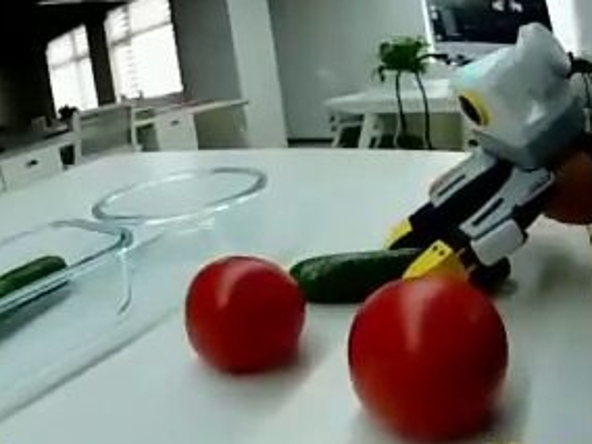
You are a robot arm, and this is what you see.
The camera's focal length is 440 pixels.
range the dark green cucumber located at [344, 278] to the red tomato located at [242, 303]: 10.2 cm
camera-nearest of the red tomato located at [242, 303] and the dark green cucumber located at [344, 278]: The red tomato
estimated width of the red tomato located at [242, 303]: 6.4 cm
